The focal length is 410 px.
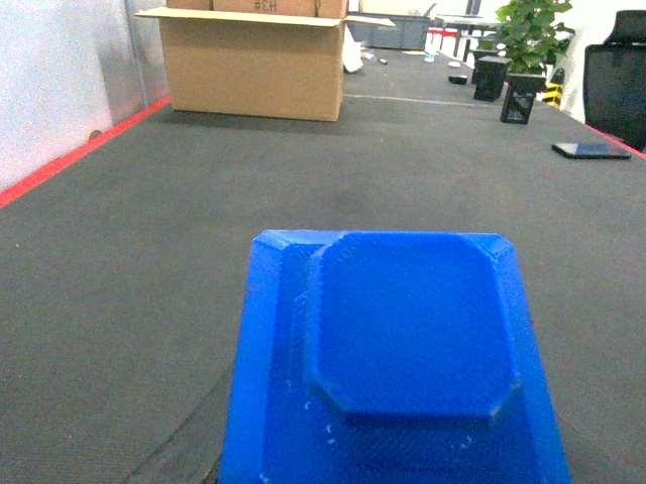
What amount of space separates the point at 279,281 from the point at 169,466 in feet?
0.116

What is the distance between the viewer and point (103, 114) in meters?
0.956

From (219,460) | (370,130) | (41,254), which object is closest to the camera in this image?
(219,460)

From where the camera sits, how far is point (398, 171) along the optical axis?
0.840 meters

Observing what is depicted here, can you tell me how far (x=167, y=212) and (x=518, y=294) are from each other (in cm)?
64.4

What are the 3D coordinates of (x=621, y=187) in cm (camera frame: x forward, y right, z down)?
(84.7, 60.3, -13.7)

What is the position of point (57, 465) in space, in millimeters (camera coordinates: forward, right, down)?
(303, -205, 159)

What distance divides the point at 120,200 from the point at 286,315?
2.282 ft

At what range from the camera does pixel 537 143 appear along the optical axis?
1064mm

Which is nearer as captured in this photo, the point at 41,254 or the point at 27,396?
the point at 27,396

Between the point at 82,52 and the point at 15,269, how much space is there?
0.602 m

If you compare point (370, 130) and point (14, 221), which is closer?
point (14, 221)

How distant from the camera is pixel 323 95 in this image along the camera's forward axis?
1.072 metres

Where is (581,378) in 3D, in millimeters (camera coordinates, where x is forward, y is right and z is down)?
(396, 244, 124)

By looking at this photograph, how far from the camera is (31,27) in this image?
0.728 metres

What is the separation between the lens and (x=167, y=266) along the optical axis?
516mm

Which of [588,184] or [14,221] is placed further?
[588,184]

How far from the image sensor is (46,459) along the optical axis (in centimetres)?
30.6

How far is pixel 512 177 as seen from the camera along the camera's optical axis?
851mm

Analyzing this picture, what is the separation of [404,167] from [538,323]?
487 mm

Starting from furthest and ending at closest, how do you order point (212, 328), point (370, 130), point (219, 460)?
1. point (370, 130)
2. point (212, 328)
3. point (219, 460)

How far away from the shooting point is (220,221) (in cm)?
62.5

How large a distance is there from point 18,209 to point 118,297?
0.311 metres
